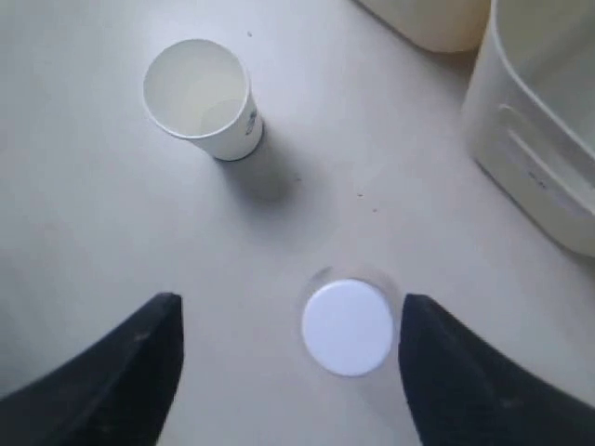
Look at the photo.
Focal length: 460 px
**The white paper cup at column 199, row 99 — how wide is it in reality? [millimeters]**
Approximately 92 millimeters

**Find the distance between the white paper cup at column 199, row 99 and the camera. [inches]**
Approximately 14.5 inches

